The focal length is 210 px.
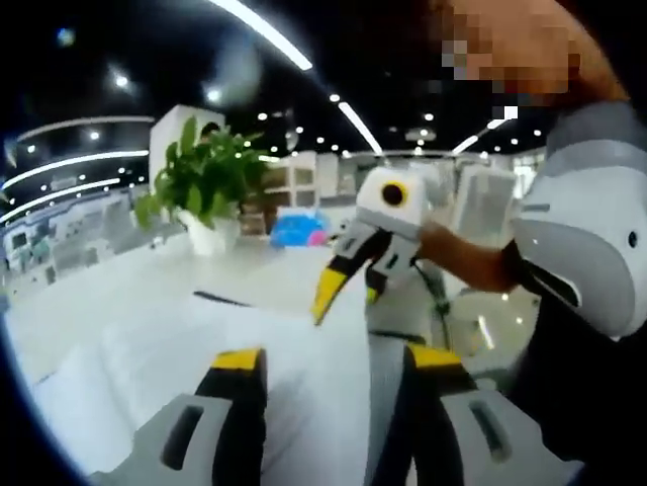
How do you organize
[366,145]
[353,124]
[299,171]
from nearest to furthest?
[299,171], [353,124], [366,145]

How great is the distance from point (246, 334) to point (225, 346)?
0.086 ft

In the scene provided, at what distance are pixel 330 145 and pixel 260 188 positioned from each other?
16.308 feet

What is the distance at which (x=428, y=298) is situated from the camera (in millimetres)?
237

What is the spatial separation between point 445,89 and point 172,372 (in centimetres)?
420.5

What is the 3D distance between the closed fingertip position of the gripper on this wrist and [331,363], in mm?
49

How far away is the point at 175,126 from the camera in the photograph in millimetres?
2159

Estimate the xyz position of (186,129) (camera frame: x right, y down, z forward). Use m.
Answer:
(-0.363, -0.299, 0.385)

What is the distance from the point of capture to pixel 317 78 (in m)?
2.615

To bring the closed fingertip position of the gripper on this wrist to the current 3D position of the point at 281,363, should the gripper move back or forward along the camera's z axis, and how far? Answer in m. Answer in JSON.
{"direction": "forward", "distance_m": 0.029}

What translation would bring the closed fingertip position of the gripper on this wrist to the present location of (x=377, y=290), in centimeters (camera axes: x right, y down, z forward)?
(5.2, -0.6, 10.3)

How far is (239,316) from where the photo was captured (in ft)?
0.742

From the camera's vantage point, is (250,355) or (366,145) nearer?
(250,355)

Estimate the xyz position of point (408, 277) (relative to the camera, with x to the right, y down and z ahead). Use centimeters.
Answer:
(11.3, 4.3, 29.9)

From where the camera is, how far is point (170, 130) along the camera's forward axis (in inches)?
86.50

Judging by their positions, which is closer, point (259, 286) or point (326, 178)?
point (259, 286)

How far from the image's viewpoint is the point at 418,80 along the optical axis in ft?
8.046

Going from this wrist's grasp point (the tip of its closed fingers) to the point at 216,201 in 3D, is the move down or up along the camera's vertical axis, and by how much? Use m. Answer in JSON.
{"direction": "up", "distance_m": 0.153}

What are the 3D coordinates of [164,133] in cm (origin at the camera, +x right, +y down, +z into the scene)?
(-263.7, -181.7, 224.2)

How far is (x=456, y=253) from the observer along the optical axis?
0.896 ft

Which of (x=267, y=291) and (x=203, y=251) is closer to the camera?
(x=267, y=291)

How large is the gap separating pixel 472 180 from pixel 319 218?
582mm

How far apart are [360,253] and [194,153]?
512 mm

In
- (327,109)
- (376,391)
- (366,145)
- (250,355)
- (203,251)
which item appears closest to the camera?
(250,355)

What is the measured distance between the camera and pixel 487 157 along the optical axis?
3.995 metres

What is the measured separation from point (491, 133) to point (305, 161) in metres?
5.080

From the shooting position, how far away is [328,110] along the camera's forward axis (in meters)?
3.656
